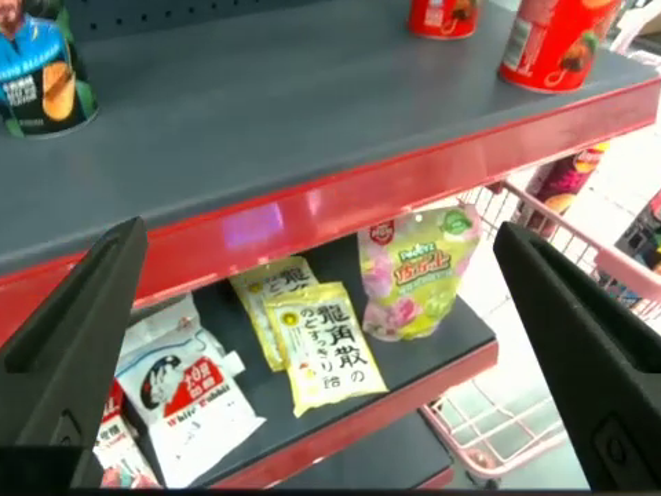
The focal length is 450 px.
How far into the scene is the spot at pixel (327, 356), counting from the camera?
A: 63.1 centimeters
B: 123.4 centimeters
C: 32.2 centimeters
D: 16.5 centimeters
A

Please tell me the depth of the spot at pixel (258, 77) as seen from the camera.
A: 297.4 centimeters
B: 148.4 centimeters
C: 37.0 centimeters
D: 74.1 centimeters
C

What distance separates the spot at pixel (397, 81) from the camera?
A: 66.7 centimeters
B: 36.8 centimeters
B

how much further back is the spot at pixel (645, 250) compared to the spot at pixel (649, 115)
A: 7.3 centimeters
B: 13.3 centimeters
B

